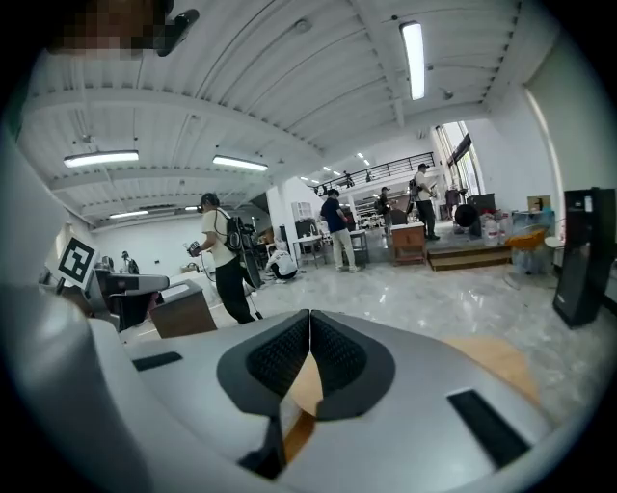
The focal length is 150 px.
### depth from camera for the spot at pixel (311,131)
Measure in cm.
252 cm.

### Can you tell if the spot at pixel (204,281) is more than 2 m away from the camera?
Yes.

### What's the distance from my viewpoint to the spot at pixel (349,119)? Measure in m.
2.27 m.

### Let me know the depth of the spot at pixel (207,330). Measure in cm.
100 cm.

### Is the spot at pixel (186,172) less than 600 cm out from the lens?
Yes.

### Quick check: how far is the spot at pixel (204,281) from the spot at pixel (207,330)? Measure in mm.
2117 mm.

